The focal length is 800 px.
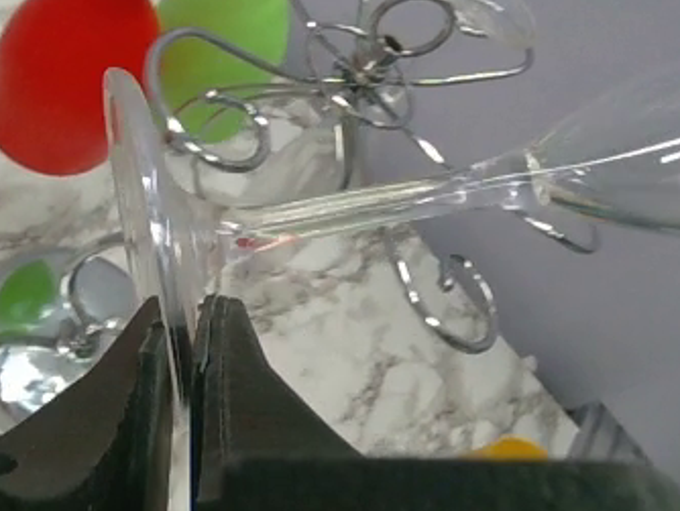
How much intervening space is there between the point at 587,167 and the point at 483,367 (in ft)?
2.249

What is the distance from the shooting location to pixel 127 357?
0.351ft

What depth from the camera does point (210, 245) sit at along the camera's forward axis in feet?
0.462

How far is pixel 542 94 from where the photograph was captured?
77.9 cm

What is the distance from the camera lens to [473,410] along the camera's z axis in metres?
0.793

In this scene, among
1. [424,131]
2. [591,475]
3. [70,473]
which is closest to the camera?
[591,475]

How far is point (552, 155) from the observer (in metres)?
0.168

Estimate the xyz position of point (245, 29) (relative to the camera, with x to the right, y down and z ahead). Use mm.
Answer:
(-49, -118, 408)

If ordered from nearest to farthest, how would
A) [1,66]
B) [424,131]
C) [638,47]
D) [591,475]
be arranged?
1. [591,475]
2. [1,66]
3. [638,47]
4. [424,131]

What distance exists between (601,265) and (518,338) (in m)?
0.136

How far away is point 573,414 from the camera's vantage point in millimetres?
915

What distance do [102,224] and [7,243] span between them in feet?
0.270

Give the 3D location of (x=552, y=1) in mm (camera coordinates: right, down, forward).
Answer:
(189, -229, 735)

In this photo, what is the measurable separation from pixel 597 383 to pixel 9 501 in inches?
36.01

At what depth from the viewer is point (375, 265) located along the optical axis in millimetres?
800

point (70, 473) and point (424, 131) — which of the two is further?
point (424, 131)

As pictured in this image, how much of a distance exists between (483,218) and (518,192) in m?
0.714

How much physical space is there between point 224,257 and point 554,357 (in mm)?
811

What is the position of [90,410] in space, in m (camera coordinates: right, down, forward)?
(-0.028, 0.018, 0.089)

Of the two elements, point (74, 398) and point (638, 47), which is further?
point (638, 47)

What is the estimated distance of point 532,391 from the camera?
0.864 meters

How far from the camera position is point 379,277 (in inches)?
31.34
